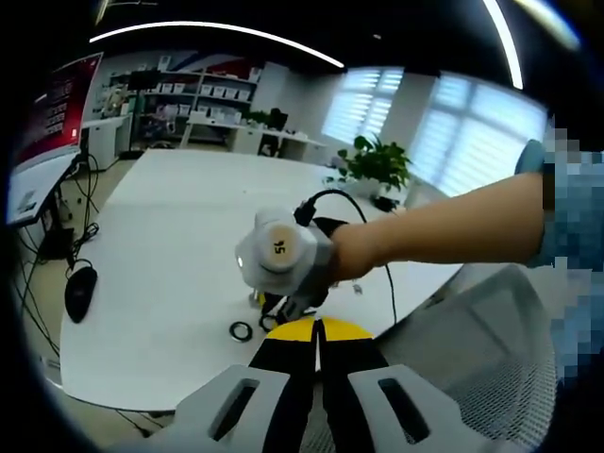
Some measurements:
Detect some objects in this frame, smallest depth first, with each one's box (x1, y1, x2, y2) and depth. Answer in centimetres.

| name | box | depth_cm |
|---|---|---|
| green potted plant | [327, 136, 411, 197] | 101.7 |
| green potted plant | [242, 110, 270, 126] | 316.2 |
| white window blind | [322, 68, 403, 143] | 357.4 |

